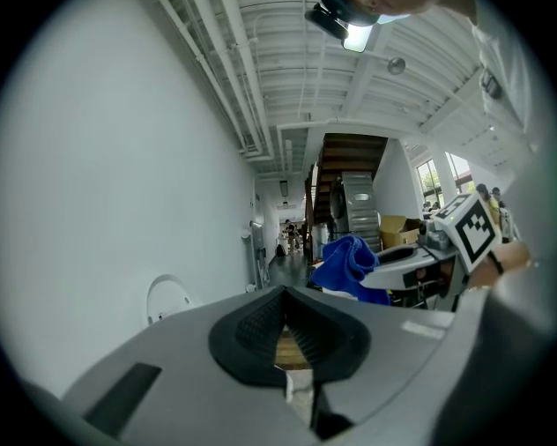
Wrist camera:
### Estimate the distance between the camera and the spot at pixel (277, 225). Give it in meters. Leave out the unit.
4.094

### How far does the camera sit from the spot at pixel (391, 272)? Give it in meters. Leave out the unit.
0.124

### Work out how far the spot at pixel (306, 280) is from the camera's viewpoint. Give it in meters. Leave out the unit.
2.443

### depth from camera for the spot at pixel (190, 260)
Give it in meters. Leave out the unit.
0.835

